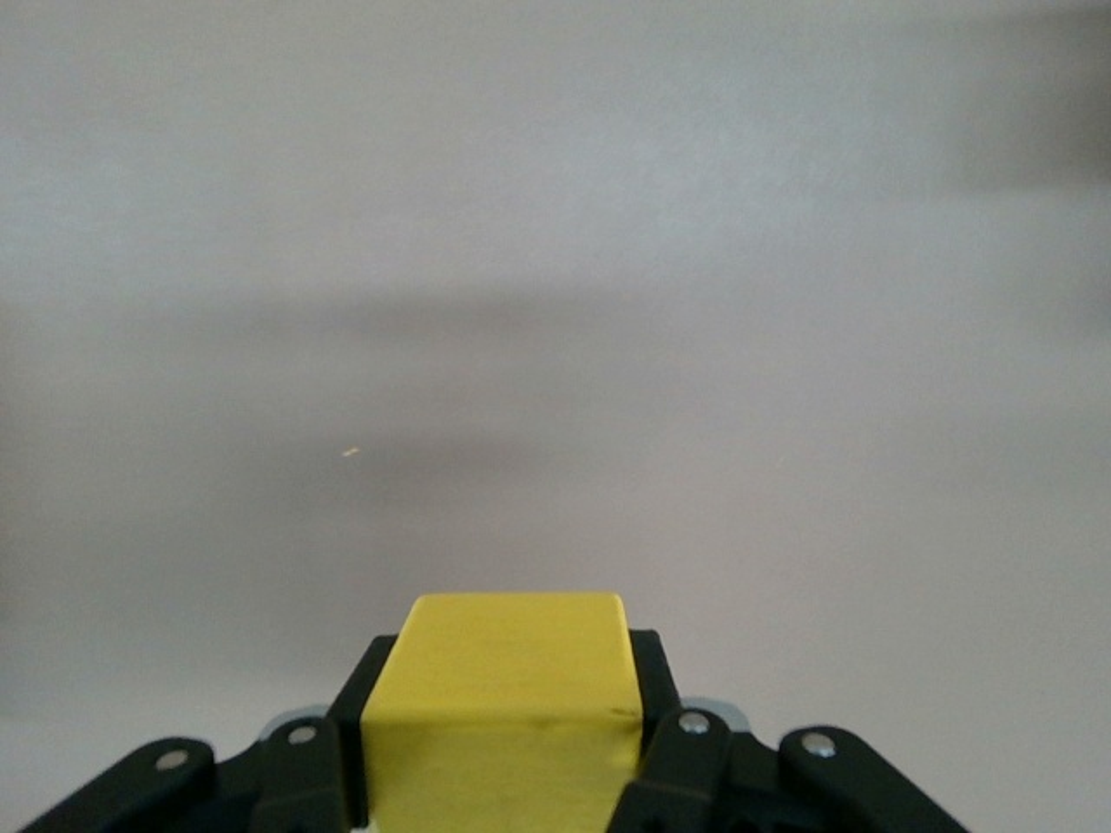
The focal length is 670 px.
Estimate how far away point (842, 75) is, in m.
0.415
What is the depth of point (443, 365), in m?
0.471
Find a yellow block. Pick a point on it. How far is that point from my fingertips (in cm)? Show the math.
Where the fingertips would meet: at (515, 663), depth ≈ 16.4 cm
Yellow block: at (504, 710), depth ≈ 12.0 cm
Forward = object depth − fingertip depth = 12.0 − 16.4 = -4.4 cm
Right of the fingertips ≈ 0.1 cm
Down from the fingertips ≈ -0.7 cm
Straight-line distance = √(forward² + right² + down²) = √((-4.4)² + 0.1² + (-0.7)²) = 4.5 cm
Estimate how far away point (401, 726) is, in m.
0.121
